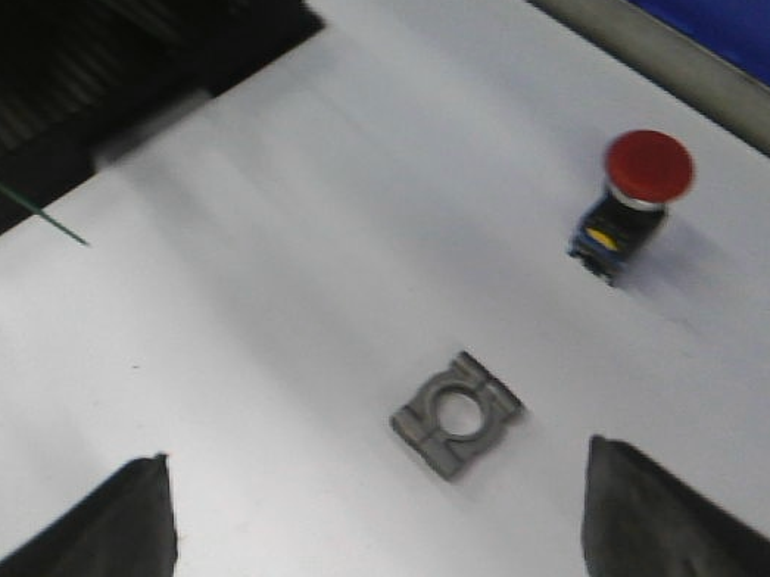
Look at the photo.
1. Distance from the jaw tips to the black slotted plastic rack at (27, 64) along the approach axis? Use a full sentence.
Along where the gripper points, the separation between its tips and the black slotted plastic rack at (27, 64) is 32.4 centimeters.
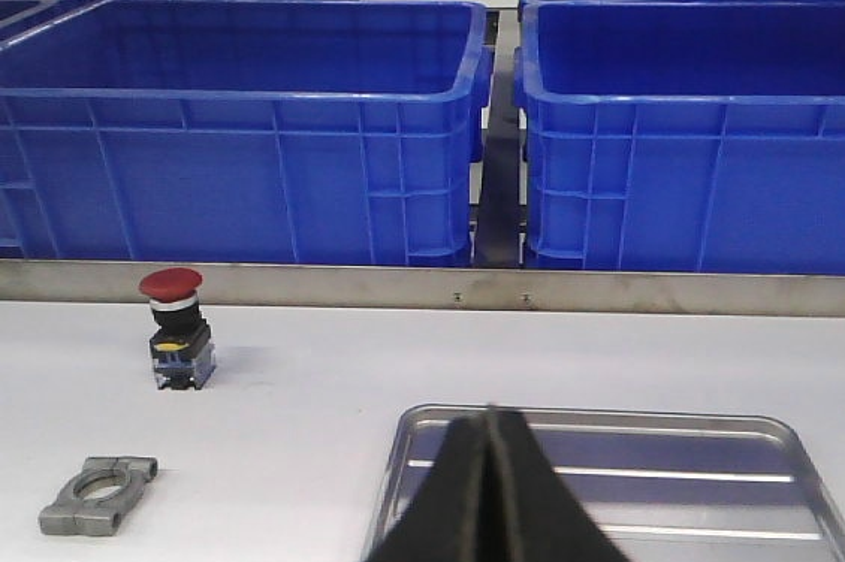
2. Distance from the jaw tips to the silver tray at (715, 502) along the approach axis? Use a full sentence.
Along where the gripper points, the separation between its tips and the silver tray at (715, 502) is 21.4 centimeters.
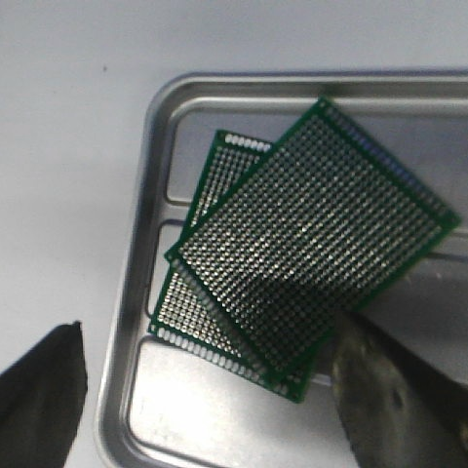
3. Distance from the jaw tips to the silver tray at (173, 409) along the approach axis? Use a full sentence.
Along where the gripper points, the separation between its tips and the silver tray at (173, 409) is 3.8 centimeters.
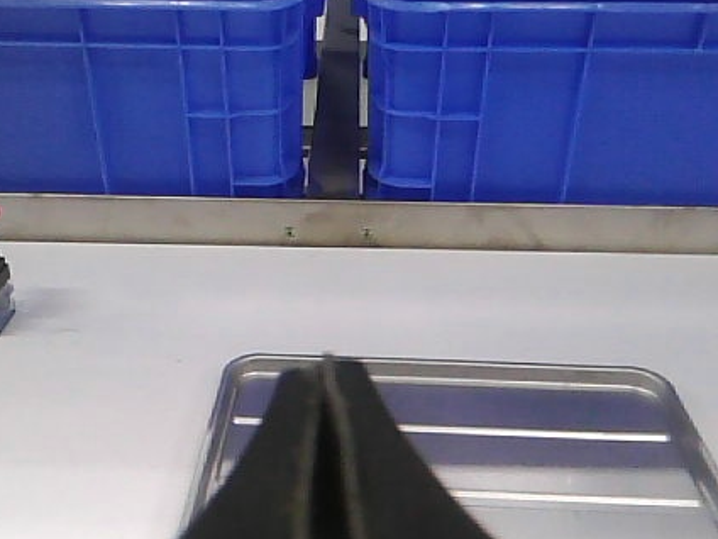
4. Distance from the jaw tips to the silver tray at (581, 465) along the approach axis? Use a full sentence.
Along where the gripper points, the separation between its tips and the silver tray at (581, 465) is 21.4 centimeters.
